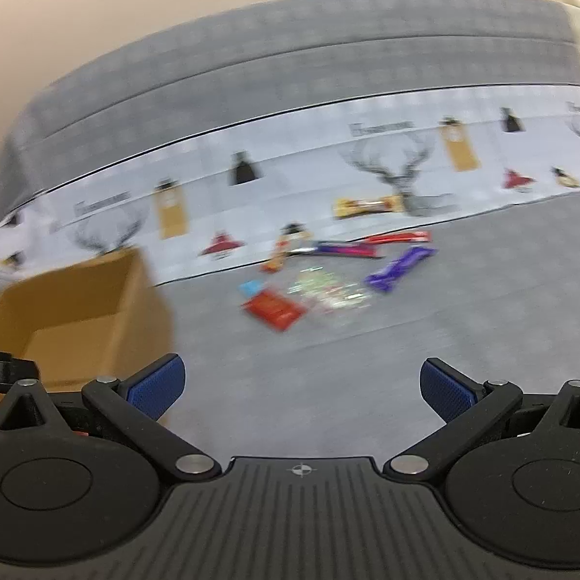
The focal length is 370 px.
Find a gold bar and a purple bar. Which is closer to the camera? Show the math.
Gold bar: at (368, 206), depth ≈ 65.9 cm
Purple bar: at (399, 269), depth ≈ 51.1 cm
Depths: 51.1 < 65.9
Answer: purple bar
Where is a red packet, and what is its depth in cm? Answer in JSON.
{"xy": [275, 310], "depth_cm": 49.5}
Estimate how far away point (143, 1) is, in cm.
63.0
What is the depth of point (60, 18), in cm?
59.8
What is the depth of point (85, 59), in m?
0.677
